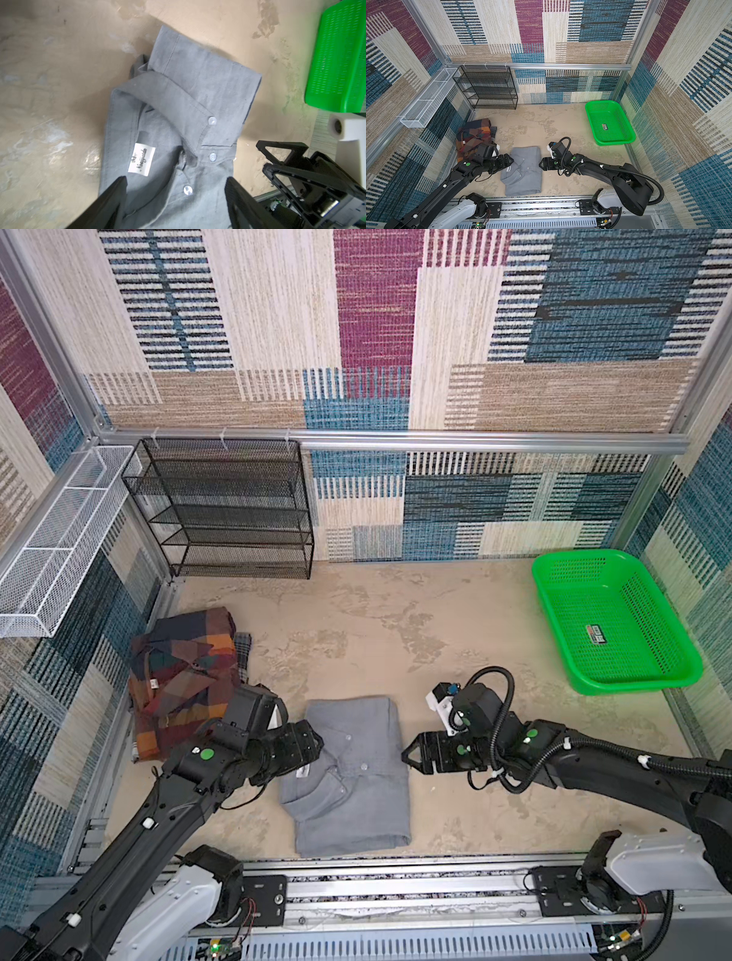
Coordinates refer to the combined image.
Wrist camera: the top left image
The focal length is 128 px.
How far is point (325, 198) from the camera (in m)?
0.162
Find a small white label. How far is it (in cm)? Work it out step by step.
Pixel: (141, 158)
Edges: (138, 173), (145, 144)
Span in pixels = sqrt((145 - 138)^2 + (173 - 144)^2) = 30 px
True span ≈ 3.4 cm
Depth = focal length * true span / span in pixels = 128 * 3.4 / 30 = 14.5 cm
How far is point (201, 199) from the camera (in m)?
0.185
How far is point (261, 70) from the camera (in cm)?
30.3
